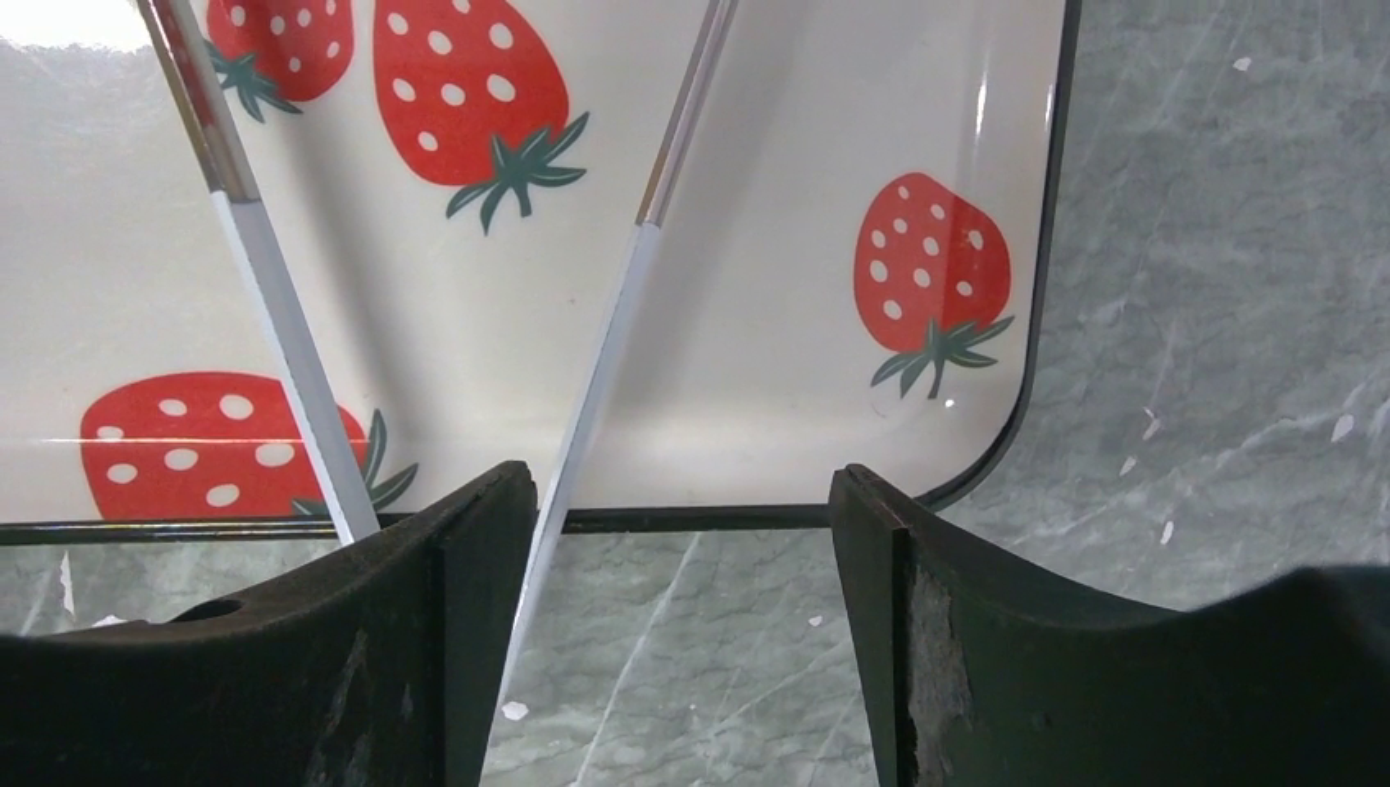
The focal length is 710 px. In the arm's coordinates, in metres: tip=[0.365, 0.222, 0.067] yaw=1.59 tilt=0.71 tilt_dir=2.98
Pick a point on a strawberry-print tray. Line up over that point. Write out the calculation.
Strawberry-print tray: at (451, 122)
Spot straight below the gripper: (658, 421)
Offset right in the image ≈ -0.051 m
Offset up in the image ≈ 0.080 m
Image right, in the arm's axes = (cos(yaw), sin(yaw)) = (cos(1.59), sin(1.59)) = (-0.019, 1.000)
Image up, in the arm's axes = (-sin(yaw), cos(yaw)) = (-1.000, -0.019)
Move = offset right × image right + offset up × image up = -0.051 × (-0.019, 1.000) + 0.080 × (-1.000, -0.019) = (-0.079, -0.053) m
Goal = tip + move = (0.365, 0.222) + (-0.079, -0.053) = (0.286, 0.169) m
Length of the move = √((-0.079)² + (-0.053)²) = 0.095 m
Lined up before moving (within 0.02 m)? 0.095 ≥ 0.02, so no
